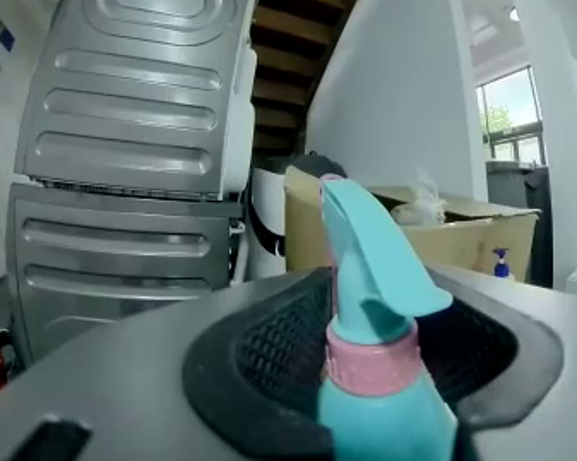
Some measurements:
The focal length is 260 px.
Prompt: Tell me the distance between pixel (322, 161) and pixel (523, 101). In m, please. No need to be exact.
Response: 5.16 m

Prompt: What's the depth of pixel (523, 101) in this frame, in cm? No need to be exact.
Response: 326 cm

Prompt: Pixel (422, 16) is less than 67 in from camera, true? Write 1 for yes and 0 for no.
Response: 1

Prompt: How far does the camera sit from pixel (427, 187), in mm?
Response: 590 mm

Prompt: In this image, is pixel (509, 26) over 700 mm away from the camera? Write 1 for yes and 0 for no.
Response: 1

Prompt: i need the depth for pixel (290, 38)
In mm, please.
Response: 1460 mm

